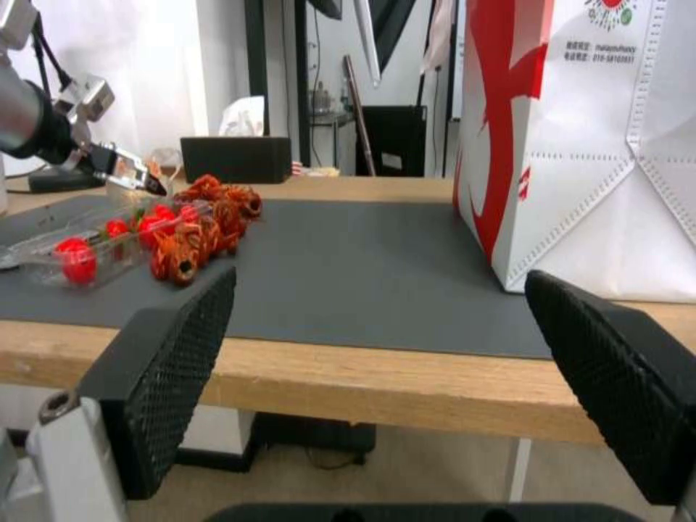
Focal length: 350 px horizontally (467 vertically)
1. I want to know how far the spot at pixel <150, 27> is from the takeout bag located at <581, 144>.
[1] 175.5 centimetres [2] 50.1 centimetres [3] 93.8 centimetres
3
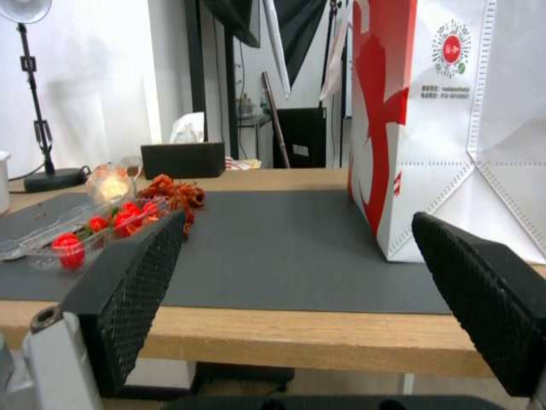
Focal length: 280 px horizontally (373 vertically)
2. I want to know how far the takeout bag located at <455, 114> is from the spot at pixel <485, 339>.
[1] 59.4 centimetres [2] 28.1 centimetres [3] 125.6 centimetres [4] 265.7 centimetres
2
